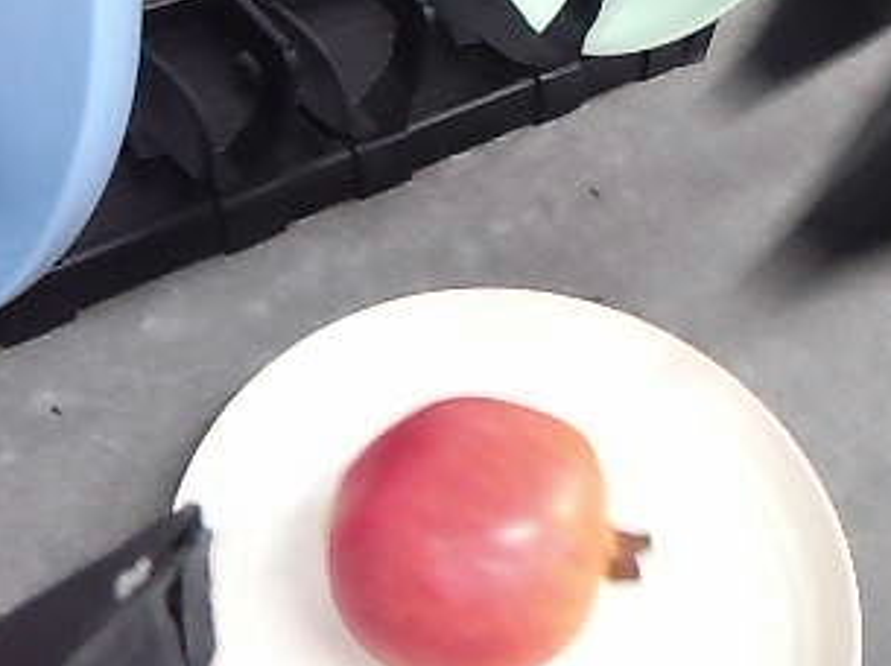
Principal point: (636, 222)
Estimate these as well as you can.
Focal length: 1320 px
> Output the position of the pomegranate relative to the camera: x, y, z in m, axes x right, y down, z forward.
(-0.043, 0.084, 0.345)
